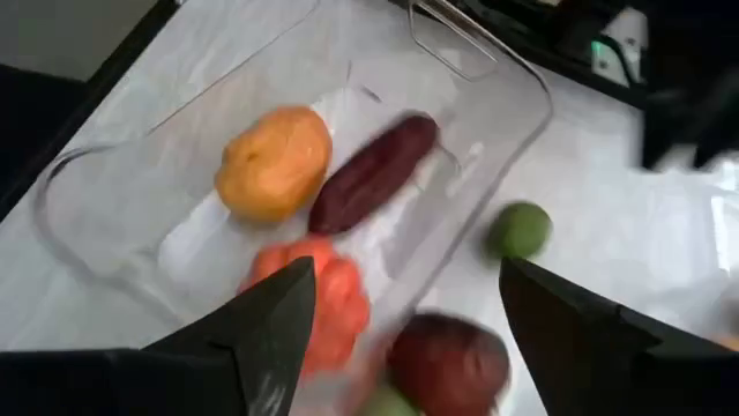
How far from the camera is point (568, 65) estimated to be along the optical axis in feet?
1.256

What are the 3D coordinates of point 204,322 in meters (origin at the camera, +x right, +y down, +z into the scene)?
(-0.030, 0.020, 0.067)

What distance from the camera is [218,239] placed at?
26.2 cm

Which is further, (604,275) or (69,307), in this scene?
(604,275)

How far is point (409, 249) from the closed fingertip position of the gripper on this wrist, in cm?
18.0

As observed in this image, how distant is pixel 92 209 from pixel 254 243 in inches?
4.31

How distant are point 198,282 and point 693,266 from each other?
420 mm

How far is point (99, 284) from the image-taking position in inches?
9.31

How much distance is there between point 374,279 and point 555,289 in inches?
7.83

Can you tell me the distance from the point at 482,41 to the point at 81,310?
0.412m

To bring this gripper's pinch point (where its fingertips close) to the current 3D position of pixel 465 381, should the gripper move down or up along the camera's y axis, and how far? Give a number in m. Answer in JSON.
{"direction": "down", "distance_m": 0.074}

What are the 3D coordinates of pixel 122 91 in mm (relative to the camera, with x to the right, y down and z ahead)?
(-194, -91, 287)

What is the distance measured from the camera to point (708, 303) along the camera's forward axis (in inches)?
12.95

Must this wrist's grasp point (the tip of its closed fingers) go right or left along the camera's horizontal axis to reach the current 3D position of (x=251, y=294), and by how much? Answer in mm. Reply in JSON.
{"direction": "left", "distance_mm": 37}

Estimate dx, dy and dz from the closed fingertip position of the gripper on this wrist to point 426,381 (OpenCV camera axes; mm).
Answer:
(19, 76, 97)

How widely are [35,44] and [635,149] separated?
1.775 feet

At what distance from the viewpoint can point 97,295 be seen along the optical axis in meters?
0.234

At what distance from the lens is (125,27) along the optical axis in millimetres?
310

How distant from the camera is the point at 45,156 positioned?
0.846 feet

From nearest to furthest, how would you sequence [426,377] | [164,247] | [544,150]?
1. [426,377]
2. [164,247]
3. [544,150]

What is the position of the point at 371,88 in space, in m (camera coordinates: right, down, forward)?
(-0.002, -0.109, 0.337)

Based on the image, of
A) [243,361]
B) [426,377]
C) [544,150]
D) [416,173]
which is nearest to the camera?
[243,361]

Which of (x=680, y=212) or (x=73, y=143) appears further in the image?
(x=680, y=212)

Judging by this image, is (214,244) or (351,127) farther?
(351,127)

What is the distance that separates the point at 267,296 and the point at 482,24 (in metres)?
0.398

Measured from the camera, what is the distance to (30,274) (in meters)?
0.231

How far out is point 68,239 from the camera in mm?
242
